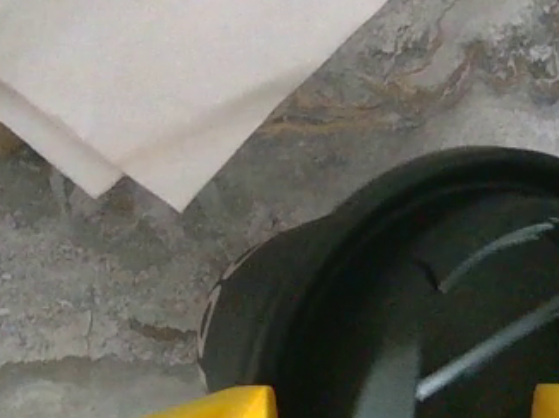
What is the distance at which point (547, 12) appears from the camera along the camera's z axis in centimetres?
26.0

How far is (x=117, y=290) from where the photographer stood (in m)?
0.204

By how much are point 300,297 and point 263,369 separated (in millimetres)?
11

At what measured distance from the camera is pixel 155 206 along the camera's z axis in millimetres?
208

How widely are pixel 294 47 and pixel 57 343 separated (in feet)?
0.376

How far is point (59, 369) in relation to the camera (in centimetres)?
19.9

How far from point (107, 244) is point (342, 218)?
112 mm

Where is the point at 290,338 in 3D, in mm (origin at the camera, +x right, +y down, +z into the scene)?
(2, 19, 99)

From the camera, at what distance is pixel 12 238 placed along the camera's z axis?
0.196 meters

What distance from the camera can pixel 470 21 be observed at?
0.810 feet

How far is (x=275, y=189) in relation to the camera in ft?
0.721

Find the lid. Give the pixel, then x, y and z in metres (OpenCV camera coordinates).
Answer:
(506,328), at (0.035, 0.018, 0.100)

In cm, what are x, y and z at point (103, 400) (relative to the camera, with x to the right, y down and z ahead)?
(-4.8, 5.3, 20.2)

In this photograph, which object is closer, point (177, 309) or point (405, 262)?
point (405, 262)

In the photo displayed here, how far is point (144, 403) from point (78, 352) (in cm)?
2.4

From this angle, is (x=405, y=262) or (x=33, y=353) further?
(x=33, y=353)

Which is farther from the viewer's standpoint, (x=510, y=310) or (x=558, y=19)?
(x=558, y=19)

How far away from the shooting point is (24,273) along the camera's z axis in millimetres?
197
